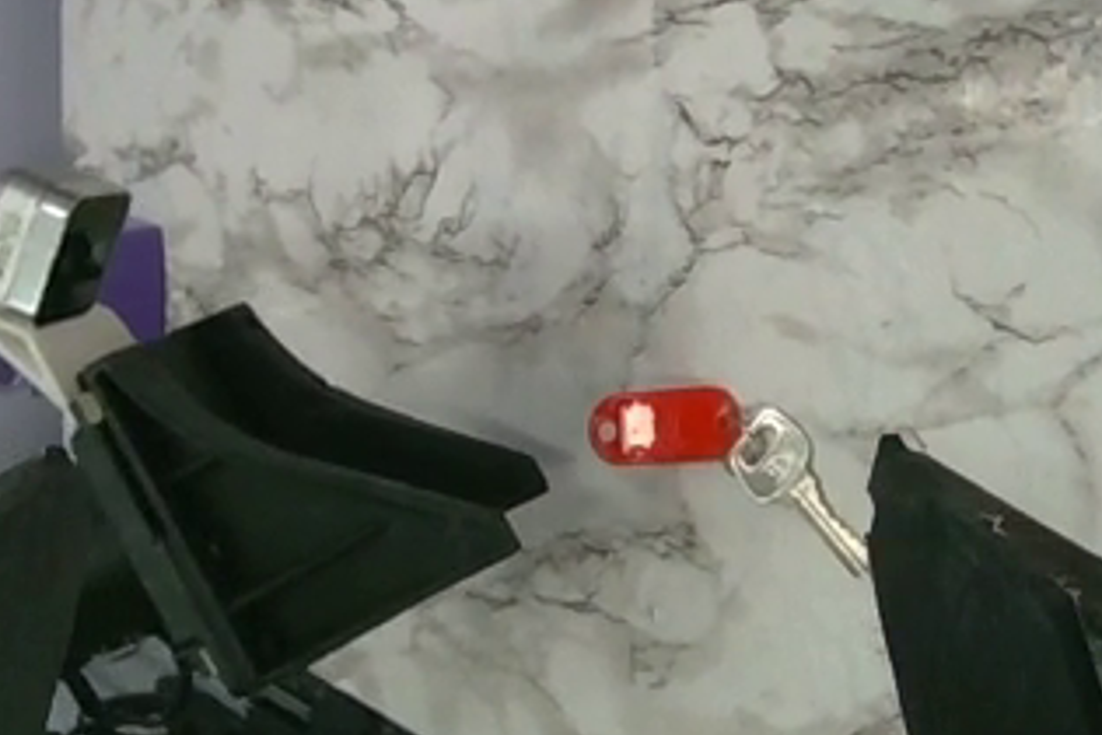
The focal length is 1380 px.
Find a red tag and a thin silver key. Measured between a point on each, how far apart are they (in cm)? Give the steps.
Red tag: at (680, 425), depth ≈ 40.6 cm
Thin silver key: at (774, 453), depth ≈ 38.9 cm
Gap across the image ≈ 2.6 cm
Depth gap = 40.6 - 38.9 = 1.7 cm
Straight-line distance = √(gap across the image² + depth gap²) = √(2.6² + 1.7²) = 3.1 cm
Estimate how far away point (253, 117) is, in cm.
62.9
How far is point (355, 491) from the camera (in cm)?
36.6
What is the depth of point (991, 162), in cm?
33.5
